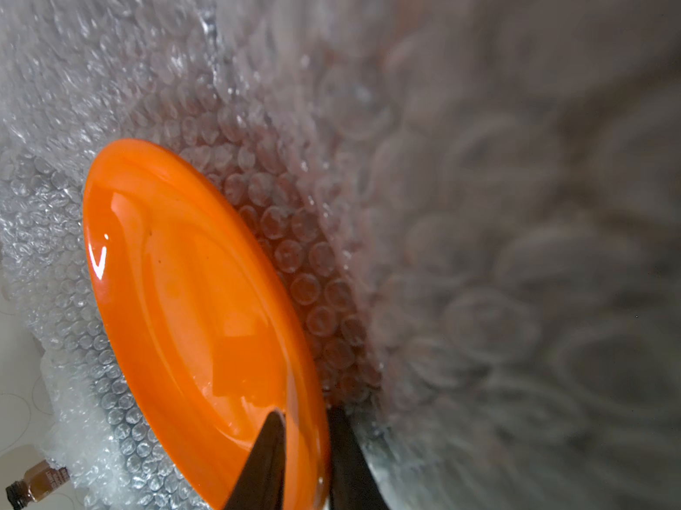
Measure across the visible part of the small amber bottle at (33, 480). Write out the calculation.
Actual size ≈ 5.0 cm
Opposite edges: (27, 471), (45, 496)
Apparent size = √((45 - 27)² + (496 - 471)²) = 31 px
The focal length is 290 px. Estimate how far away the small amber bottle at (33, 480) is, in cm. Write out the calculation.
Distance = focal length × actual size / apparent size = 290 × 5.0 / 31 = 46.8 cm
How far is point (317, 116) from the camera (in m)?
0.067
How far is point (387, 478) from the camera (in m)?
0.089
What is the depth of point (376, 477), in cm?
6.6
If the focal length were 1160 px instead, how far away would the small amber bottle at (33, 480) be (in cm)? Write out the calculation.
Distance = focal length × actual size / apparent size = 1160 × 5.0 / 31 = 187.1 cm
